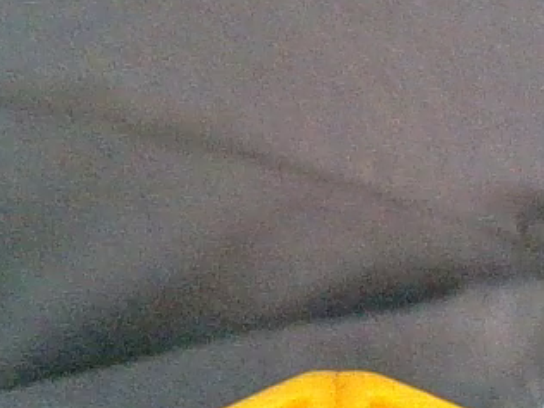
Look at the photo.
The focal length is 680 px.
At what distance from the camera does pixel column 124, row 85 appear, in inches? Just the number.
5.5

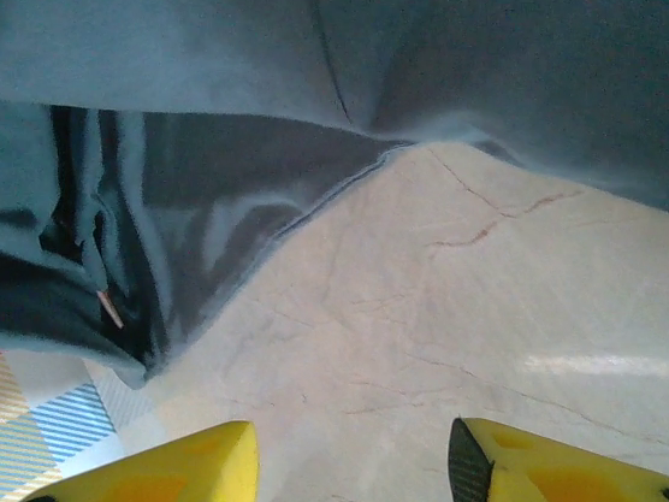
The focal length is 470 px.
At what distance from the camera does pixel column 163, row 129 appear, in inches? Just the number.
10.3

